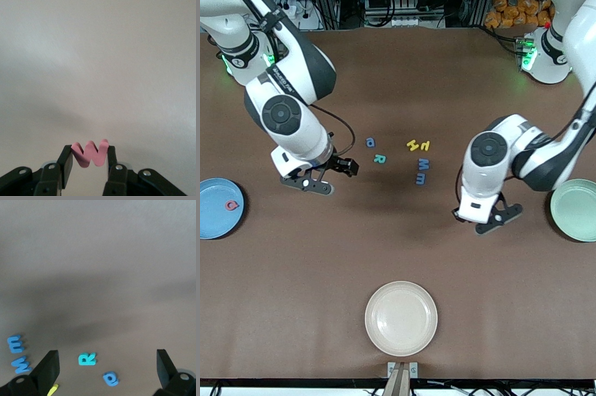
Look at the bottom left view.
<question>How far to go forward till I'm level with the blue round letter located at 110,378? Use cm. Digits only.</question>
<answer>18.3</answer>
